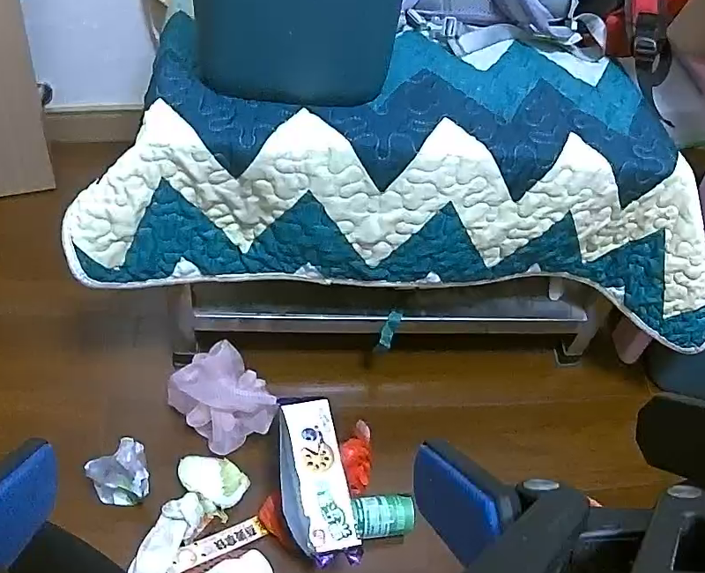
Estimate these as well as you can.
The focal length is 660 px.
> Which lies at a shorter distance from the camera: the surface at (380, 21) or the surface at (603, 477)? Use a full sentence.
In the depth comparison of the surface at (380, 21) and the surface at (603, 477), the closer one is the surface at (380, 21).
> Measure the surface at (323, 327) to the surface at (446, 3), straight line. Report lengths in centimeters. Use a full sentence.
A string stretched from the surface at (323, 327) to the surface at (446, 3) would measure 44.7 centimeters.
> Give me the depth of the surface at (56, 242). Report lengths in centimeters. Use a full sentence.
The surface at (56, 242) appears at a camera distance of 99.4 centimeters.
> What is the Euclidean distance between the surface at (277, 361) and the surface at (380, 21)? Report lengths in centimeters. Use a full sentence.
Between the surface at (277, 361) and the surface at (380, 21), the distance is 49.4 centimeters.
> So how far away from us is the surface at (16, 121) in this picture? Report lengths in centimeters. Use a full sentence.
The surface at (16, 121) appears at a camera distance of 95.1 centimeters.
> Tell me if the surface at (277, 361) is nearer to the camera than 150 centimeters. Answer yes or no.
yes
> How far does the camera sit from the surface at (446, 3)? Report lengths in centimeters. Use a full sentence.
The camera is separated from the surface at (446, 3) by 79.5 centimeters.
